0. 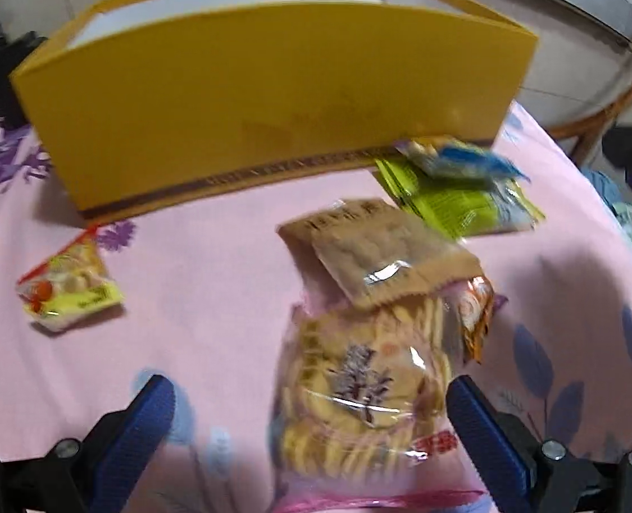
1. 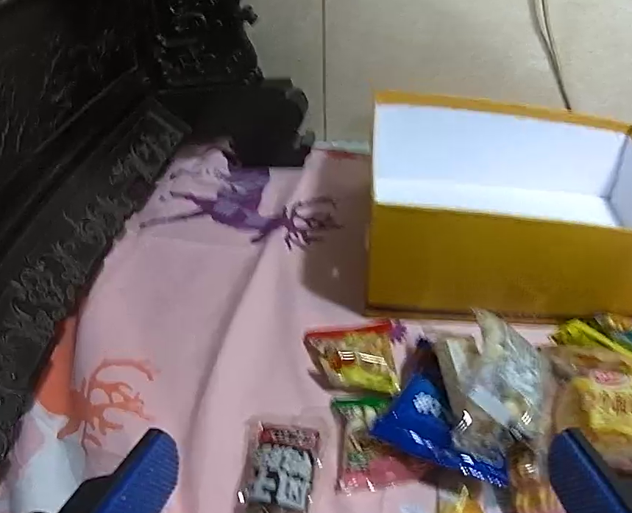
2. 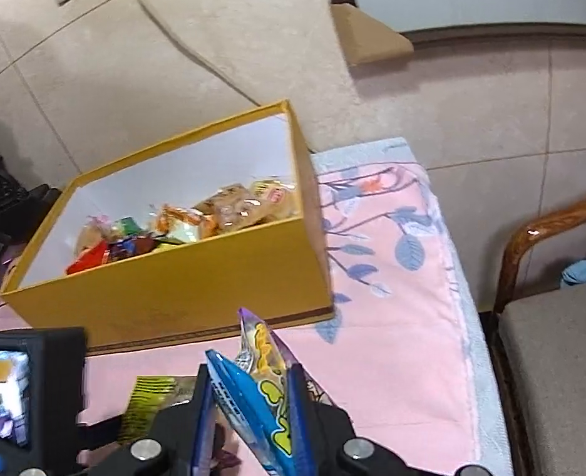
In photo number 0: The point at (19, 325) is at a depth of 0.15 metres.
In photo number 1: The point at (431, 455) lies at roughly 0.25 metres from the camera.
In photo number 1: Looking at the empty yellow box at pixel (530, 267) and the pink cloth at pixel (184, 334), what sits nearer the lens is the empty yellow box.
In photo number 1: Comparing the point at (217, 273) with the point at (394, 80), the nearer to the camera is the point at (217, 273).
